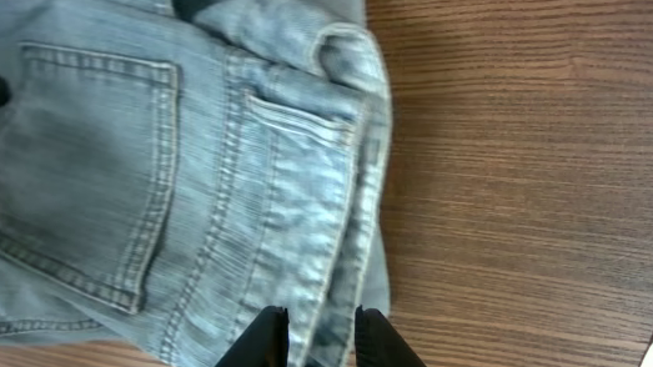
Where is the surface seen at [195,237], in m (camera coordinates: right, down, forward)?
(-0.076, 0.032, 0.235)

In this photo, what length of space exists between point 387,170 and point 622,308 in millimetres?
129

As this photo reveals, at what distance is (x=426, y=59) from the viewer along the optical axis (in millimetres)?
192

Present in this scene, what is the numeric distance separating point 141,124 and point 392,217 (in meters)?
0.153

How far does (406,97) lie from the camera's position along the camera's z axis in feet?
0.652

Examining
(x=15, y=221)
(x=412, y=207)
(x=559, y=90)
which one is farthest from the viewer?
(x=15, y=221)

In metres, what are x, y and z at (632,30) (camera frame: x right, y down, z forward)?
(0.127, -0.064, 0.167)

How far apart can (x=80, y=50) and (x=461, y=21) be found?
0.214m

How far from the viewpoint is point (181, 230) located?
237 millimetres

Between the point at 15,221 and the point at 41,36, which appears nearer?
the point at 41,36

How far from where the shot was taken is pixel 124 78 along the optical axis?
230mm

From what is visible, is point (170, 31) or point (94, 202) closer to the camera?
point (170, 31)

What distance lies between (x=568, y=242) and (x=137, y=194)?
0.773 feet

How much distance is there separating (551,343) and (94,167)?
10.93 inches

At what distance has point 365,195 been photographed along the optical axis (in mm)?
193

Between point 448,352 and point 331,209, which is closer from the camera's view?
point 331,209

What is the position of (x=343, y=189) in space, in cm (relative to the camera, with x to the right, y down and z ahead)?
(0.8, 0.3, 19.3)

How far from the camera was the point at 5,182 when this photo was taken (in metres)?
0.264

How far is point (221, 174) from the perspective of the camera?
0.223m

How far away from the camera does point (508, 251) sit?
20.3cm

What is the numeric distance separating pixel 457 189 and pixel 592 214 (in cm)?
6.1

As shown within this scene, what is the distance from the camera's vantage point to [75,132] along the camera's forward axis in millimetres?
247

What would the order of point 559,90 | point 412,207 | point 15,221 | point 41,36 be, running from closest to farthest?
point 559,90 → point 412,207 → point 41,36 → point 15,221
